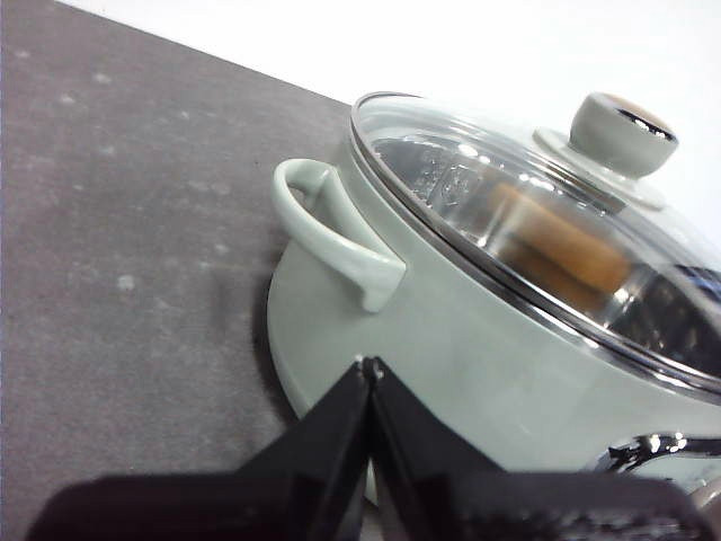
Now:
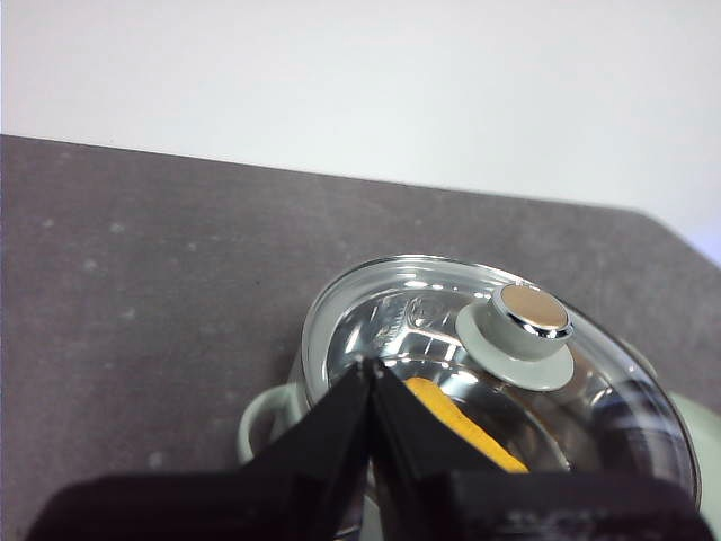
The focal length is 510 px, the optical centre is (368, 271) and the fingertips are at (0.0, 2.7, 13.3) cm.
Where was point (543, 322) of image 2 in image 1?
[652, 121]
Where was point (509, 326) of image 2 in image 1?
[615, 119]
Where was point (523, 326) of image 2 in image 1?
[633, 120]
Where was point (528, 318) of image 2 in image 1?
[638, 114]
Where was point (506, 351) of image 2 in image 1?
[598, 158]
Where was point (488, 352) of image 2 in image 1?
[576, 158]
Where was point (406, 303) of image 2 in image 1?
[443, 166]
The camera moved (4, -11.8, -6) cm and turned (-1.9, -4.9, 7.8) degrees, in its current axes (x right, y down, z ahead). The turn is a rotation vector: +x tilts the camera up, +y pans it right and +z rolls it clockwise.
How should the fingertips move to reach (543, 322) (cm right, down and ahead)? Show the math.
Match in image 1: (652, 121)
Lens distortion: small
With the camera's turn undone = (652, 121) rotated by (1.9, 4.9, -7.8) degrees = (690, 51)
Parallax in y = 51 - 322 = -271 px
Pixels from centre = 51 - 271 = -220 px
Depth = (focal length · move down - pixels from centre · move ahead) / parallax = (510 · (-11.8) - (-220) · (-6)) / (-271) = (-6018 - 1320) / (-271) = -7338 / (-271) = 27.1 cm
Right of the camera = (x - centre x) · depth / focal length = (543 - 368) · 27.1 / 510 = 9.3 cm
Down from the camera = (y - centre y) · depth / focal length = (322 - 271) · 27.1 / 510 = 2.7 cm
From the fingertips = (right, down, depth) - fingertips = (9.3, 2.7, 27.1) - (0.0, 2.7, 13.3) = (9.3, 0.0, 13.8) cm
Between the fingers? no
